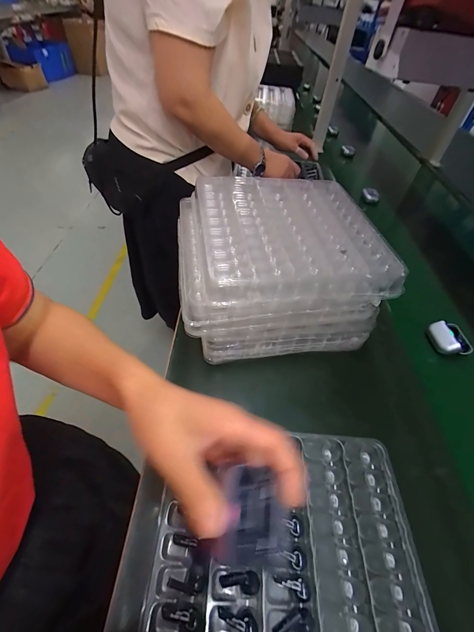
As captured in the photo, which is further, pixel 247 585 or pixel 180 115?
pixel 180 115

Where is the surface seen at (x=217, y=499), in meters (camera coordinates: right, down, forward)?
(-0.014, 0.126, 0.193)

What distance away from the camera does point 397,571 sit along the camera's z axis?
0.274m

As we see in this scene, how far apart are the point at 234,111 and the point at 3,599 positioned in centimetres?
89.6

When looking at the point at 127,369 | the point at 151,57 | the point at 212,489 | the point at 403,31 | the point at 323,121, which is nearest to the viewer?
the point at 212,489

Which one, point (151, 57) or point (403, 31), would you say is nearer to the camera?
point (151, 57)

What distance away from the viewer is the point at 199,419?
0.214m

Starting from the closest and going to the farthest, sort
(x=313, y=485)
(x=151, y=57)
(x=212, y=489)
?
1. (x=212, y=489)
2. (x=313, y=485)
3. (x=151, y=57)

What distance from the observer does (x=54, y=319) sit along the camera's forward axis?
12.52 inches

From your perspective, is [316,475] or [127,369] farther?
[316,475]

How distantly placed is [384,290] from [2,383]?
0.411 m

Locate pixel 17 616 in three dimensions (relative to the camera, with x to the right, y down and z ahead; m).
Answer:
(-0.216, 0.295, 0.277)

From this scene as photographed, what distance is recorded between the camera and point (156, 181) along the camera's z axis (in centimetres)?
68.9

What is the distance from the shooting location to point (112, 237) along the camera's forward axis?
2186 millimetres

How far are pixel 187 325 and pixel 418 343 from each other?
40.1 centimetres

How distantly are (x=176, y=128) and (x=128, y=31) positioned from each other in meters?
0.161

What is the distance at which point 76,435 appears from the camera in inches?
16.63

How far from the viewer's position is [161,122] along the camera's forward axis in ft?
1.961

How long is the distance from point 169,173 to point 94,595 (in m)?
0.772

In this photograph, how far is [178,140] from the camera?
0.635m

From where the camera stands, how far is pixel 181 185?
704 mm

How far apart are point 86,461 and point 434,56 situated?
982mm

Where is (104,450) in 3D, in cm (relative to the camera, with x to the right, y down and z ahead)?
(-20.3, 20.6, 43.1)
